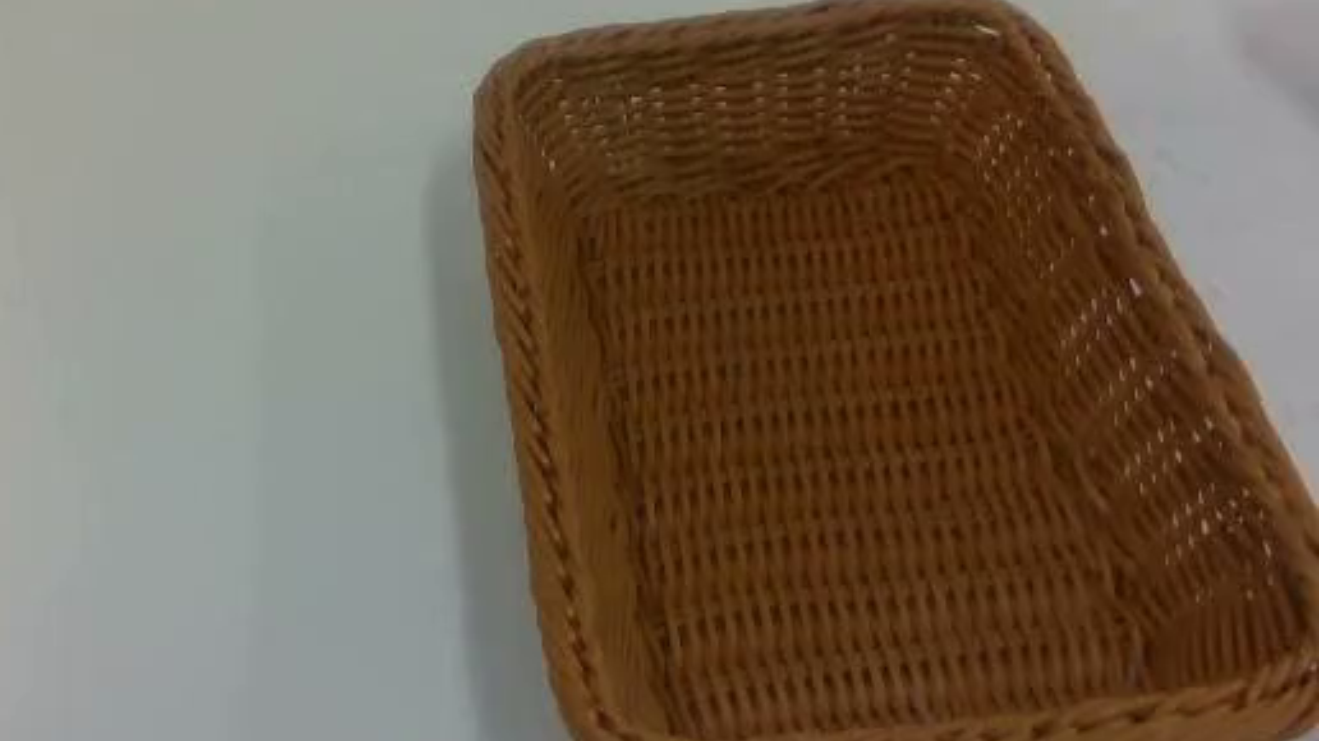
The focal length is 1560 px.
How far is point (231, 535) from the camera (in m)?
0.487
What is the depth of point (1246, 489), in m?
0.415
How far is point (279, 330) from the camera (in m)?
0.545
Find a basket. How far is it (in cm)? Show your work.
Location: (918, 502)
Edge pixels: (518, 446), (1229, 348)
Apparent size = sqrt((1229 - 518)^2 + (446 - 348)^2) = 718 px
Actual size ≈ 20.0 cm
Depth = focal length * actual size / apparent size = 1560 * 20.0 / 718 = 43.5 cm
